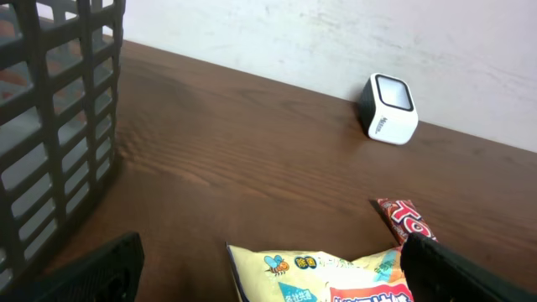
### How far does the arm still need to advance before the fingertips are even with the basket located at (60, 33)? Reply in plain English.
Along the tool axis, the basket located at (60, 33) sits beyond the tool tip by 6.7 cm.

### How far does the arm still need to advance before the fingertips are even with the snack bag located at (405, 221)? Reply in plain English.
Along the tool axis, the snack bag located at (405, 221) sits beyond the tool tip by 18.3 cm.

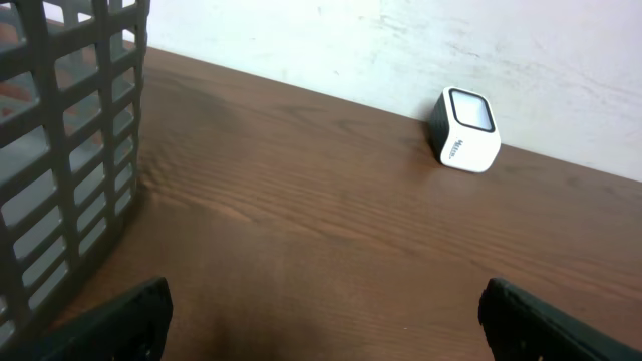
### How far does the arm still need to advance before the fingertips are even with the basket located at (72, 40)? Reply in plain English.
Along the tool axis, the basket located at (72, 40) sits beyond the tool tip by 6.6 cm.

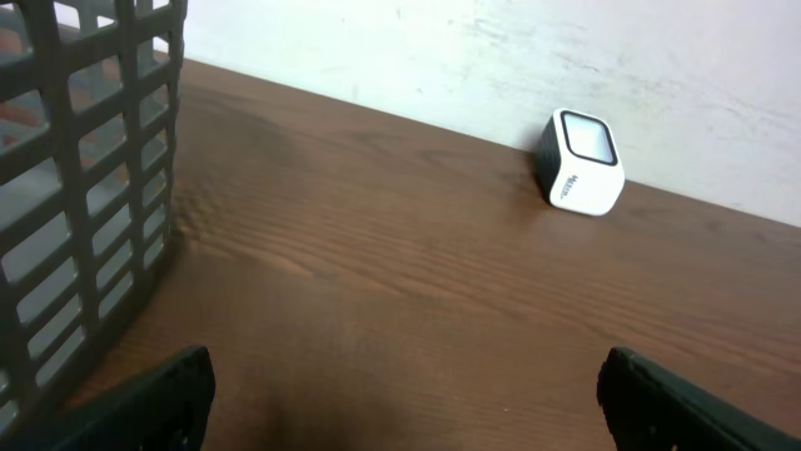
### How far does the arm still need to advance before the fingertips are even with the basket located at (68, 213)? Reply in plain English.
Along the tool axis, the basket located at (68, 213) sits beyond the tool tip by 5.9 cm.

